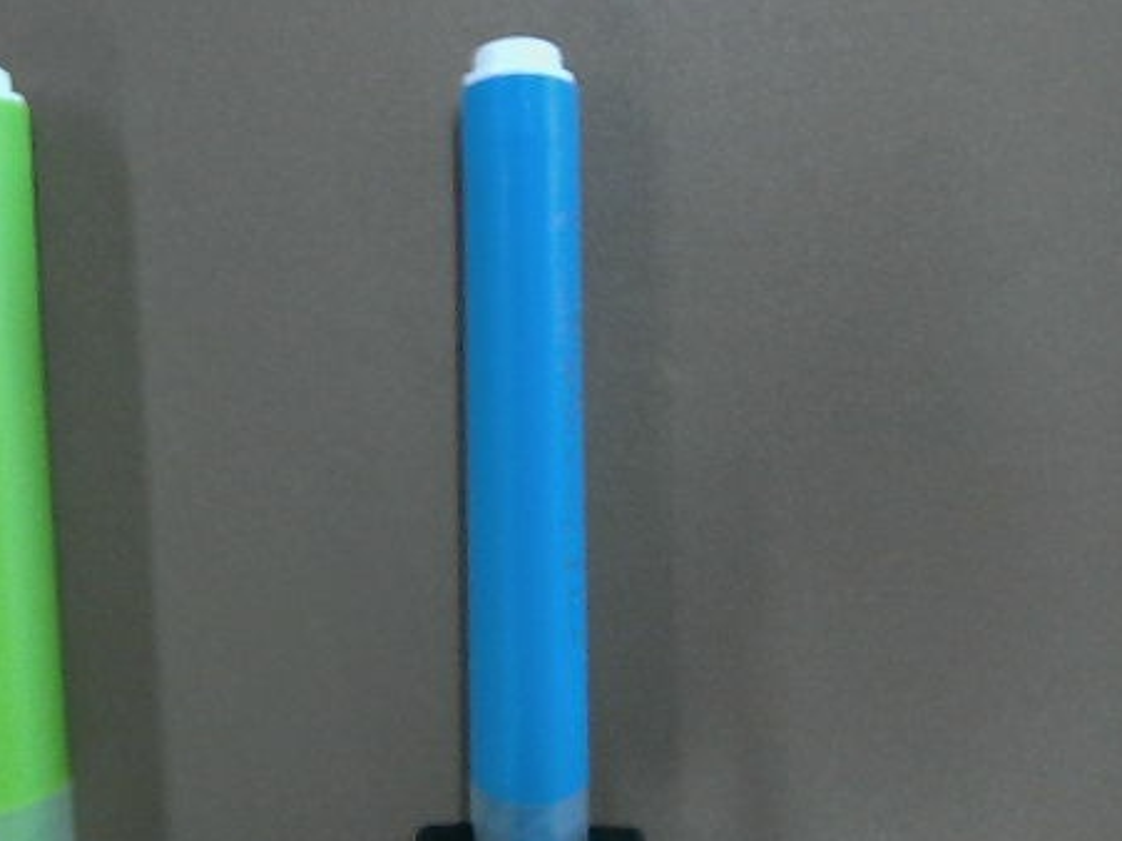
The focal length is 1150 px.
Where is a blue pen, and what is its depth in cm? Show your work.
Pixel: (521, 98)
Opposite edges: (468, 453), (583, 452)
Span in the image = sqrt((583 - 468)**2 + (453 - 452)**2) = 115 px
True span ~ 1.5 cm
Distance = focal length * true span / span in the image = 1150 * 1.5 / 115 = 15.0 cm
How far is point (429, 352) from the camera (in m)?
0.16
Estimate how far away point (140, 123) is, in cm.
16.5
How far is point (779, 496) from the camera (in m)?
0.16
